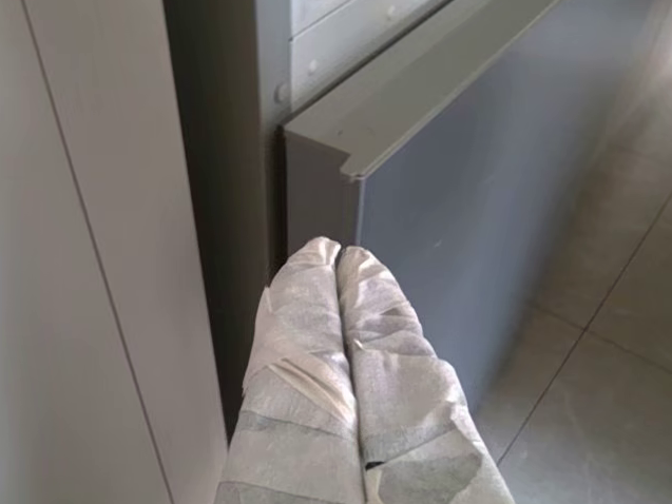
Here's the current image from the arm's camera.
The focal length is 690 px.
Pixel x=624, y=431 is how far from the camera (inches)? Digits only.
44.6
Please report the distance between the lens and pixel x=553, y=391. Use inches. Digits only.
46.5
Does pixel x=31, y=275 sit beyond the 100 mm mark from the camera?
Yes
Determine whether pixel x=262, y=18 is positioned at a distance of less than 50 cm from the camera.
Yes
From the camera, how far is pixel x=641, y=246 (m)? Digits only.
1.436
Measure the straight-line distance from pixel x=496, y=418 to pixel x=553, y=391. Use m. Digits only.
0.119
